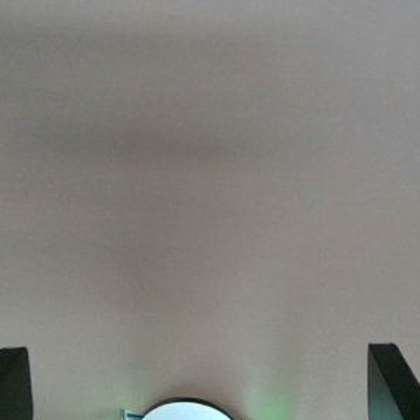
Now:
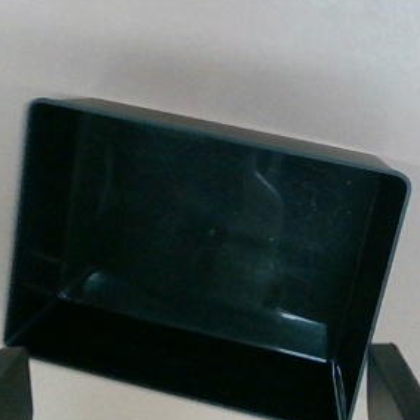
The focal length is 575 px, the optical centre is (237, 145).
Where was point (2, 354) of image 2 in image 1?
on the gripper
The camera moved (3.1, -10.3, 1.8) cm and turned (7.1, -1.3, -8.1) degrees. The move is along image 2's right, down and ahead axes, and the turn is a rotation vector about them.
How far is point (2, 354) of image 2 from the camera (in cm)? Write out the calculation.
Match in image 1: it moves with the camera, so can't triangulate
Estimated depth ≈ 14.1 cm
